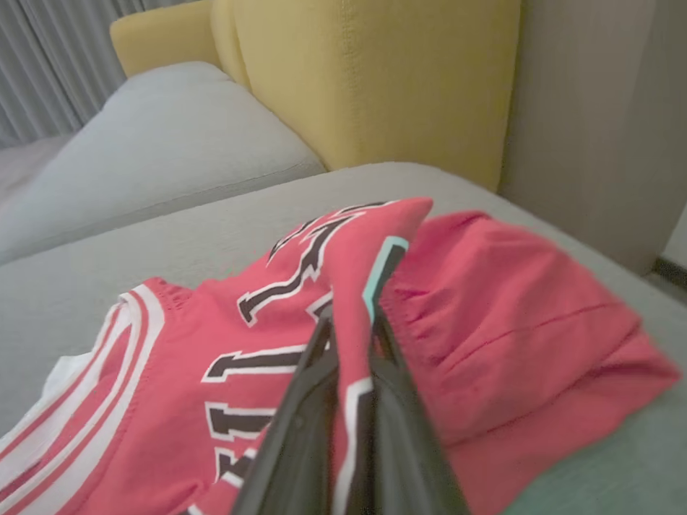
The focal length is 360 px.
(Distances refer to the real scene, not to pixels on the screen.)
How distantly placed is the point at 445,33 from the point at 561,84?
0.626 ft

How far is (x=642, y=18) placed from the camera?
0.42 m

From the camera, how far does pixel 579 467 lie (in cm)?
13.4

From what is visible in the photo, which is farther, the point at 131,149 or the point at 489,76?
the point at 131,149

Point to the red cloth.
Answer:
(508,308)

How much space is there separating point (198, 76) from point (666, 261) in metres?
1.75

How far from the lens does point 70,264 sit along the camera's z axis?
1.079ft

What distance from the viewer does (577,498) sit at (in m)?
0.13

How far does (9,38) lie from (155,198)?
337.3 centimetres

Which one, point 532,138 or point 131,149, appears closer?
point 532,138

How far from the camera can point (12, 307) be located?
0.914 ft

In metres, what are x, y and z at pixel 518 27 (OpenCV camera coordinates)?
(0.264, -0.347, 0.552)

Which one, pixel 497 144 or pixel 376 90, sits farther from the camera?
pixel 497 144

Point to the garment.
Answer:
(174, 388)

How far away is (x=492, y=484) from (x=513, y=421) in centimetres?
2.8

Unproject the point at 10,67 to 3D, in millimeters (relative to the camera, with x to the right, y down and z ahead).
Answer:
(-2515, -1439, 2716)

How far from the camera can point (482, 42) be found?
54.0 centimetres

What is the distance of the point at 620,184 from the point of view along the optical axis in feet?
1.78

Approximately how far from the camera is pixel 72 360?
0.681 feet
